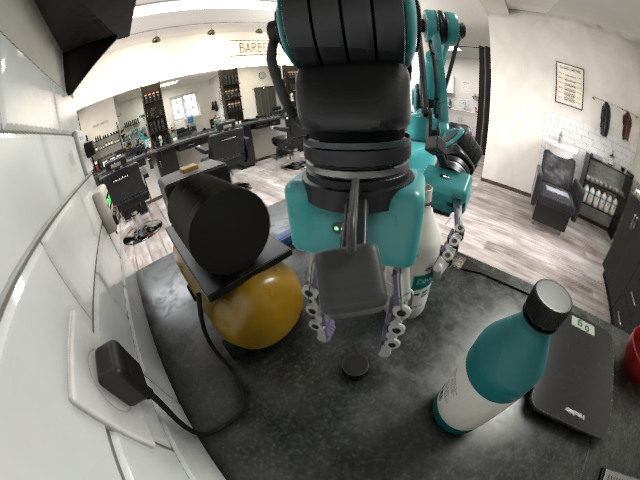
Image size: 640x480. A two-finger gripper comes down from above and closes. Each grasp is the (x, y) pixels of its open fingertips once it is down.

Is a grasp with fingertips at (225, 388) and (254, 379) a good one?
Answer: Yes

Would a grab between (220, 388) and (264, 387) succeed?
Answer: Yes

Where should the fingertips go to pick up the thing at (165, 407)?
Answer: [[230, 391], [254, 393]]

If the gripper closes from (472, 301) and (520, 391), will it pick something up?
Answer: No

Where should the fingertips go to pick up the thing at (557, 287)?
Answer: [[505, 291], [556, 369]]

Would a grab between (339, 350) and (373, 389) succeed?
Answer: Yes

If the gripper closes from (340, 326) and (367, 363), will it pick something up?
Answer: No

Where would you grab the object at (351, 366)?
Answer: [[334, 368], [376, 370]]

